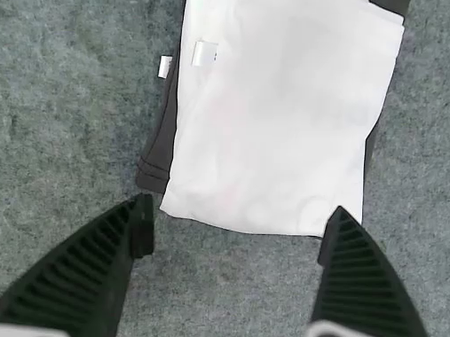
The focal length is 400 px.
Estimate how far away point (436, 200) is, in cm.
31.7
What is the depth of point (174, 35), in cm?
26.9
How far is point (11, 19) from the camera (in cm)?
25.2
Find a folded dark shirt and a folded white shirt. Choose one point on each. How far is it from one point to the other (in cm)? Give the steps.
Folded dark shirt: at (170, 131), depth ≈ 25.5 cm
Folded white shirt: at (284, 114), depth ≈ 23.9 cm
Gap across the image ≈ 6.9 cm
Depth gap = 25.5 - 23.9 = 1.6 cm
Straight-line distance = √(gap across the image² + depth gap²) = √(6.9² + 1.6²) = 7.1 cm
